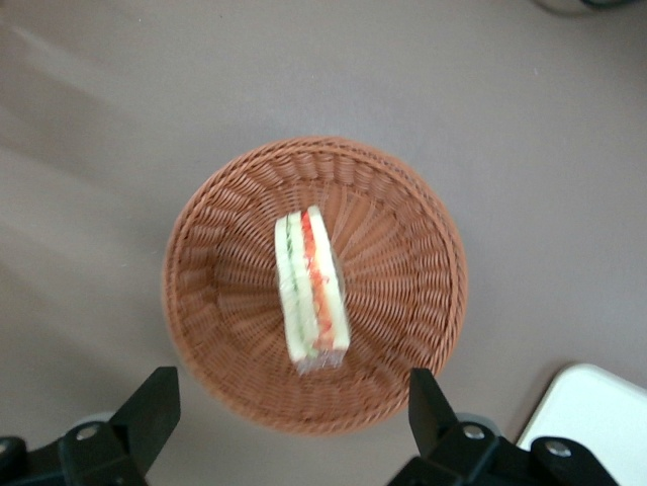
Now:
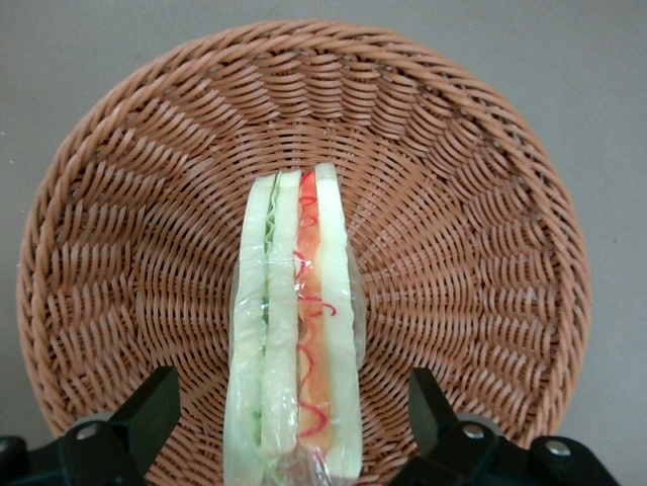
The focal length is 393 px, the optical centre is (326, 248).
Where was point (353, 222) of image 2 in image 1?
[333, 234]
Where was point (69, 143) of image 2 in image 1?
[181, 218]
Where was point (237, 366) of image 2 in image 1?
[286, 311]
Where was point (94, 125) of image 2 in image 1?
[192, 208]
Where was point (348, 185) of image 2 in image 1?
[327, 214]
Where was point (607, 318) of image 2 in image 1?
[495, 265]
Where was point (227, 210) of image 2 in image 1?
[262, 238]
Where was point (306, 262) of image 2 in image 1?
[311, 259]
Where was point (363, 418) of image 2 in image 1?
[359, 347]
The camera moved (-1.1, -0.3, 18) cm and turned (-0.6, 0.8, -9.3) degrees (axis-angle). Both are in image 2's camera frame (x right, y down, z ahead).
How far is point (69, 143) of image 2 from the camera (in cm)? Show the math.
Same point in image 1: (181, 218)
Lens distortion: small
Without the rotation = (181, 218) rotated by (0.6, -0.8, 9.3) degrees = (182, 190)
Parallax in x = 182 - 69 = 113 px
Pixels from centre = 182 - 326 = -144 px
Depth = (focal length * move right - pixels from centre * move ahead) / parallax = (393 * (-1.1) - (-144) * 18) / 113 = (-432.3 - (-2592)) / 113 = 2159.7 / 113 = 19.1 cm
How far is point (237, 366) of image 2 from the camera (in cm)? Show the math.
Same point in image 1: (286, 311)
Lens distortion: small
Without the rotation = (286, 311) rotated by (0.6, -0.8, 9.3) degrees = (271, 299)
Parallax in y = 299 - 366 = -67 px
Pixels from centre = 299 - 248 = 51 px
Depth = (focal length * move down - pixels from centre * move ahead) / parallax = (393 * (-0.3) - 51 * 18) / (-67) = (-117.9 - 918) / (-67) = -1035.9 / (-67) = 15.5 cm
